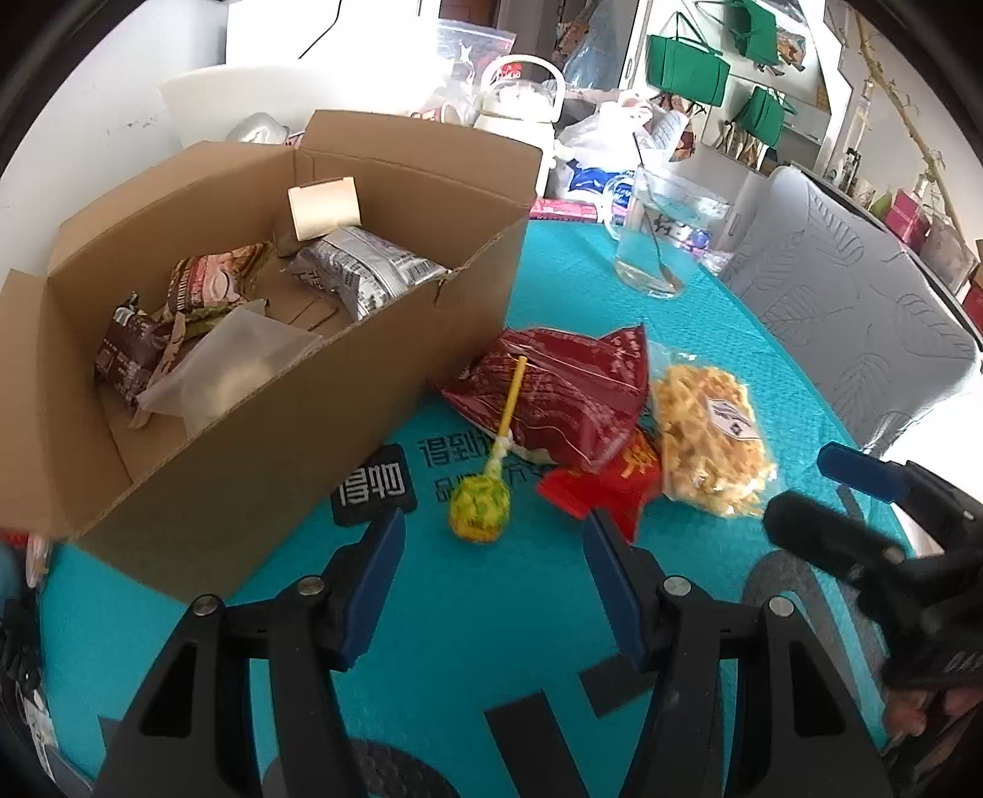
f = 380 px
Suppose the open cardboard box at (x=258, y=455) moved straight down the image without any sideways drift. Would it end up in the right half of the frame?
No.
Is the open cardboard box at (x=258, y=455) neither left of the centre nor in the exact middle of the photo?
No.
